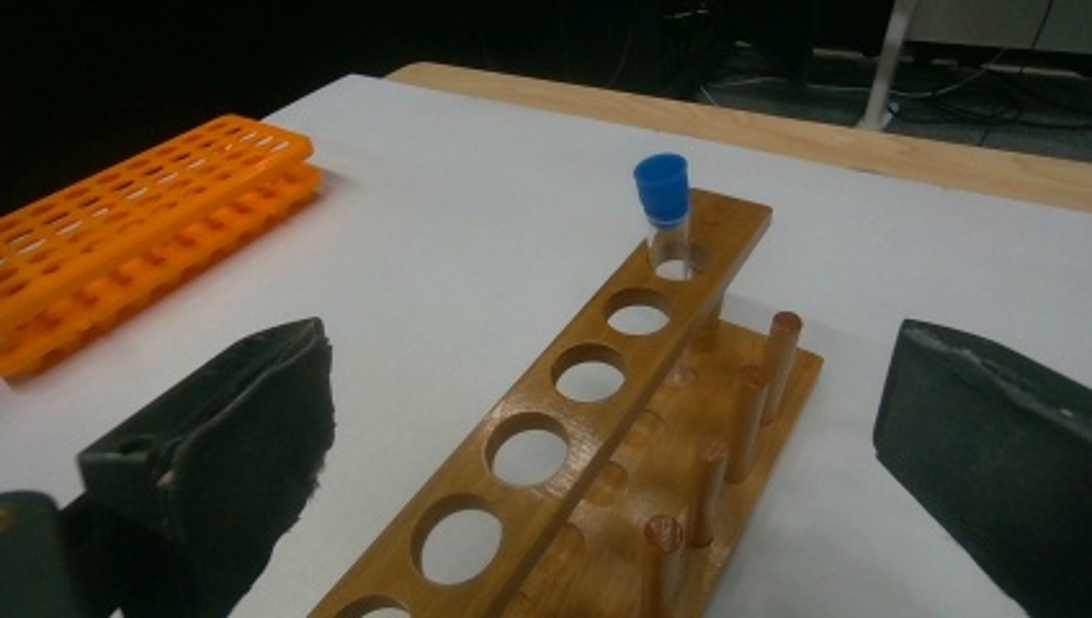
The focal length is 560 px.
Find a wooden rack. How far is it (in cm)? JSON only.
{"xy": [619, 531], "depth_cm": 20.3}
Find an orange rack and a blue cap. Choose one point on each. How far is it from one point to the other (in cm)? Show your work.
Orange rack: at (106, 243), depth ~ 34.5 cm
Blue cap: at (660, 171), depth ~ 16.9 cm
Gap across the image ~ 30.7 cm
Depth gap = 34.5 - 16.9 = 17.6 cm
Straight-line distance = sqrt(gap across the image**2 + depth gap**2) = sqrt(30.7**2 + 17.6**2) = 35.4 cm
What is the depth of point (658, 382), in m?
0.169
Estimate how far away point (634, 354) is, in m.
0.171
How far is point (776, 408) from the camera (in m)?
0.219
